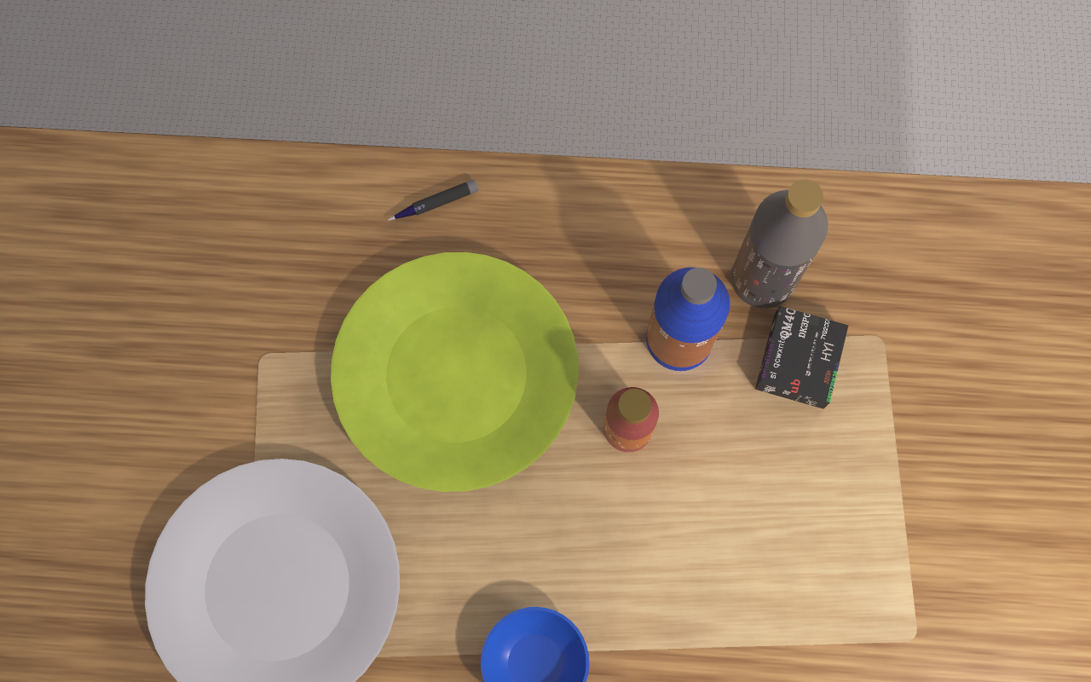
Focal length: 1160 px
- depth at the bottle at (631, 419): 105 cm.
- depth of the marker at (438, 199): 121 cm.
- measured distance the bottle at (631, 419) to the marker at (438, 199): 33 cm.
- the plate at (273, 578) range from camera: 112 cm.
- estimated 3D distance, the plate at (273, 578) to the box at (802, 357): 56 cm.
- camera depth of pixel (431, 434): 115 cm.
